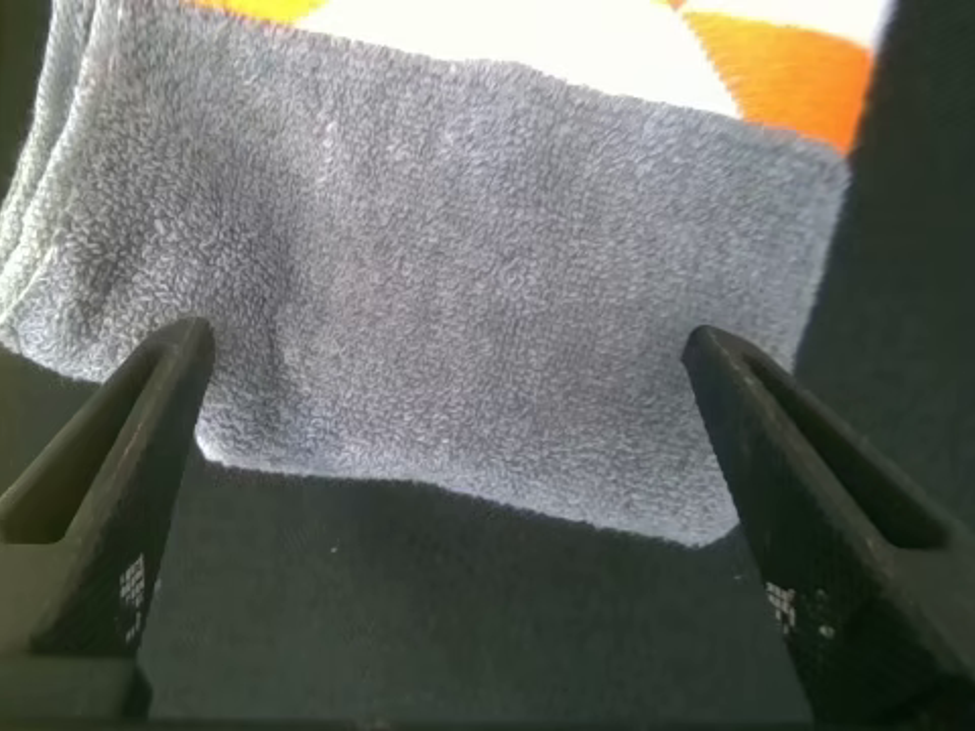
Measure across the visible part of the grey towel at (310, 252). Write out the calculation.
Real size ≈ 16.3 cm
Edges: (11, 196), (795, 344)
Size in pixels = √((795 − 11)² + (344 − 196)²) = 798 px
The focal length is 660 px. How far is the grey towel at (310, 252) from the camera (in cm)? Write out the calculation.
Depth = focal length × real size / size in pixels = 660 × 16.3 / 798 = 13.5 cm
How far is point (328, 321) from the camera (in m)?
0.139
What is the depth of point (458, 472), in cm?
14.1
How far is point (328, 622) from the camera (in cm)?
19.9
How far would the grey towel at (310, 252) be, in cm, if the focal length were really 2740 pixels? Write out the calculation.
Depth = focal length × real size / size in pixels = 2740 × 16.3 / 798 = 56.0 cm
